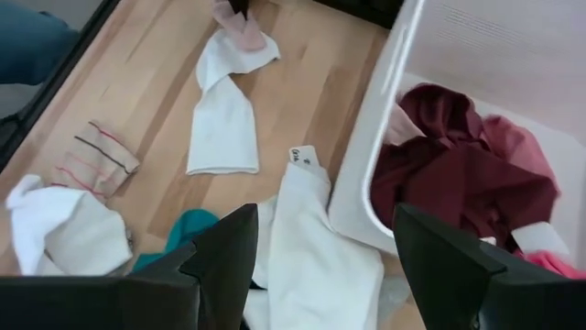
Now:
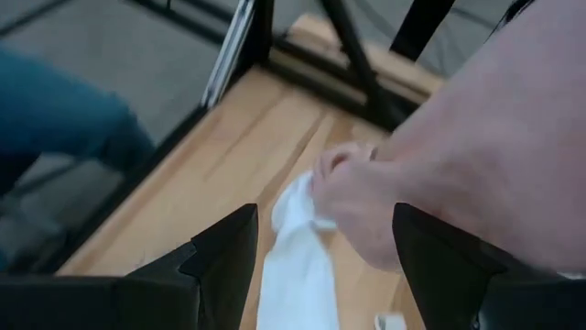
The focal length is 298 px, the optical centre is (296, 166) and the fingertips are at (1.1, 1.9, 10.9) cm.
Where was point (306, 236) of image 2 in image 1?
[227, 87]
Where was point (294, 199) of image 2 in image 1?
[212, 57]
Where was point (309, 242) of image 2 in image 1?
[230, 91]
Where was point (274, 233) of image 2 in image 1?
[200, 88]
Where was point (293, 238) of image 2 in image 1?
[215, 89]
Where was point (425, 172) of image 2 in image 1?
out of view
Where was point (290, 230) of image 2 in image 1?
[212, 83]
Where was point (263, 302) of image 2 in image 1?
[194, 139]
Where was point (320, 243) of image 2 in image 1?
[240, 92]
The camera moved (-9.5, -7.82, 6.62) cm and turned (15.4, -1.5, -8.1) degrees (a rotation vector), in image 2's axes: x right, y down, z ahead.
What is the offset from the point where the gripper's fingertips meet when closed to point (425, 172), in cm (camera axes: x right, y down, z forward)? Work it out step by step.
Same point in image 1: out of view, so can't triangulate
Depth by eye ~ 11.4 cm
Right of the camera = (x - centre x) * depth / focal length = (425 - 296) * 11.4 / 298 = 4.9 cm
Down from the camera = (y - centre y) * depth / focal length = (172 - 166) * 11.4 / 298 = 0.2 cm
Offset = (right, down, depth) - fingertips = (4.9, 0.2, 11.4) - (1.1, 1.9, 10.9) = (3.8, -1.7, 0.5) cm
Between the fingers? maybe
